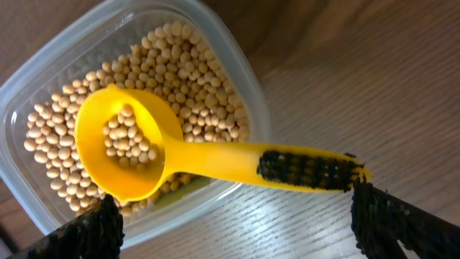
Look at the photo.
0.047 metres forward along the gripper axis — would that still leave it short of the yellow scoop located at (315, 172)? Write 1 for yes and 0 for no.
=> 0
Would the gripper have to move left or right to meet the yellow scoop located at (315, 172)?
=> right
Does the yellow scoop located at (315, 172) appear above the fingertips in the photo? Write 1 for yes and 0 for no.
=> 1
